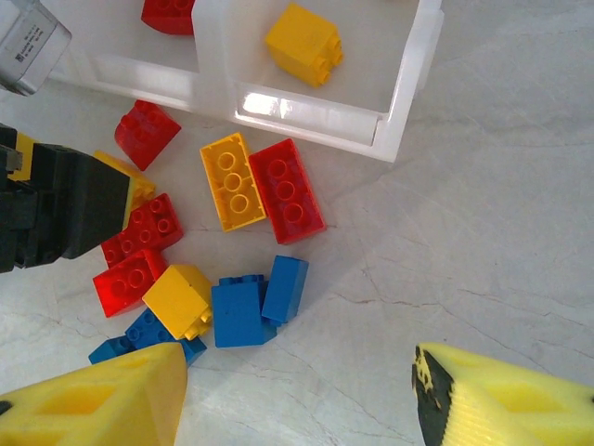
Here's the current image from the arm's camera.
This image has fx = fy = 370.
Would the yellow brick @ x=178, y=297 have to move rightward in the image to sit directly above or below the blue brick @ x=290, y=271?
yes
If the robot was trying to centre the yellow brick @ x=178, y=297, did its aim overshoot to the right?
yes
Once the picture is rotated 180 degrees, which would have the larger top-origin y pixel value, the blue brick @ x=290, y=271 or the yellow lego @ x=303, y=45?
the yellow lego
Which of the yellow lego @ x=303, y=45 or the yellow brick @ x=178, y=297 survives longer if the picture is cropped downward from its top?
the yellow brick
